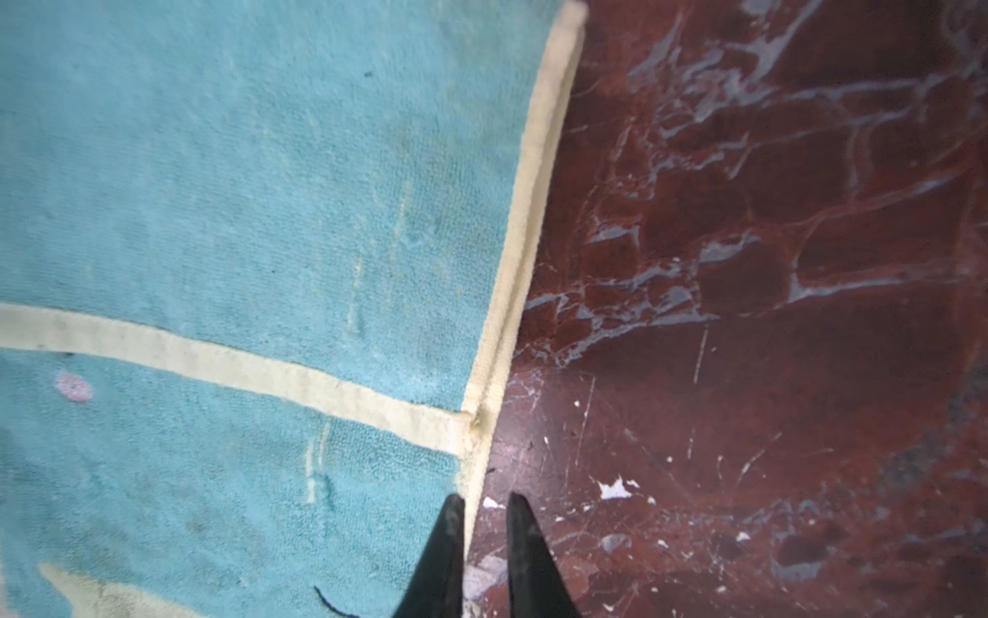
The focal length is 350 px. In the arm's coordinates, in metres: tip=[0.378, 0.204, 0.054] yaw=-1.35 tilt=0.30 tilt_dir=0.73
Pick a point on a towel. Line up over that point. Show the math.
Towel: pixel (276, 172)
Going straight down, the gripper lands at: (494, 425)
Gap right in the image ≈ -0.071 m
Gap up in the image ≈ 0.088 m
Image right, in the arm's axes = (cos(yaw), sin(yaw)) = (cos(-1.35), sin(-1.35)) = (0.219, -0.976)
Image up, in the arm's axes = (-sin(yaw), cos(yaw)) = (0.976, 0.219)
Move = gap right · image right + gap up · image up = -0.071 · (0.219, -0.976) + 0.088 · (0.976, 0.219) = (0.070, 0.089) m
New position = tip + move = (0.378, 0.204) + (0.070, 0.089) = (0.448, 0.293) m
Distance to move = √(0.070² + 0.089²) = 0.113 m
Lined up before the move (within 0.02 m)? 0.113 ≥ 0.02, so no
